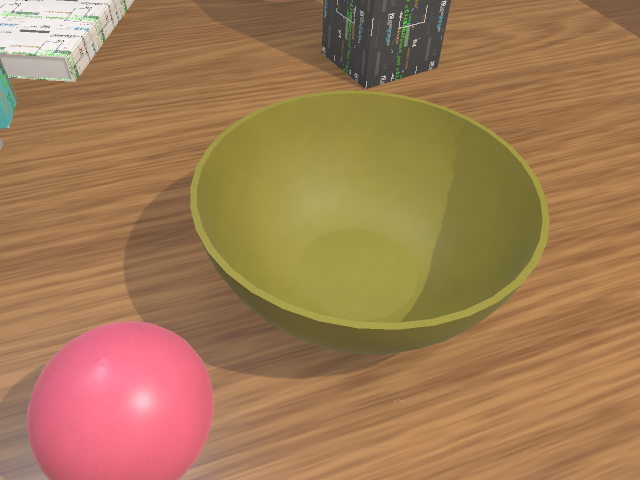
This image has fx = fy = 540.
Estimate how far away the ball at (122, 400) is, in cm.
18.6
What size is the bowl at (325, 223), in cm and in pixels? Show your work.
Physical span ≈ 15.5 cm
Edge pixels: (194, 223), (549, 223)
Span in the image = 549 − 194 = 355 px
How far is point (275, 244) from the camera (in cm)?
30.3
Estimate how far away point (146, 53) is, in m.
0.469
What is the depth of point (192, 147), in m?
0.378
